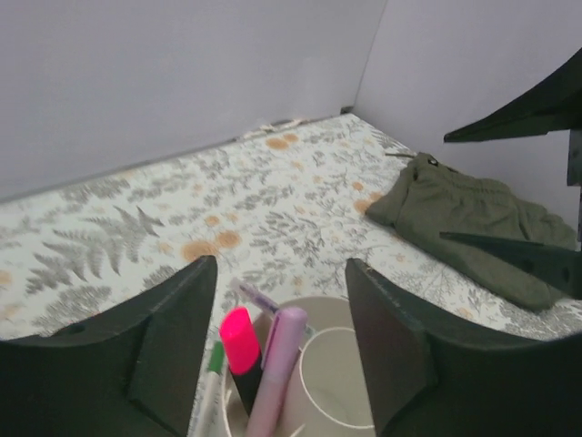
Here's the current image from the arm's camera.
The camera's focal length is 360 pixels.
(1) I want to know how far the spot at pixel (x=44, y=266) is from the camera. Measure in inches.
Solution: 14.3 in, roughly.
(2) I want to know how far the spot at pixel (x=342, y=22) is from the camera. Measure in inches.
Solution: 26.0 in, roughly.
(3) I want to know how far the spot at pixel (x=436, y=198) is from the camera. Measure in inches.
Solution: 21.4 in, roughly.
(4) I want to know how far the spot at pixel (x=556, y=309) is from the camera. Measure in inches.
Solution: 18.0 in, roughly.
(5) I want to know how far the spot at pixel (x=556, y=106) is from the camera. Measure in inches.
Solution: 7.5 in, roughly.
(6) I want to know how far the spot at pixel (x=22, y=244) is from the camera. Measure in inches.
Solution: 14.8 in, roughly.
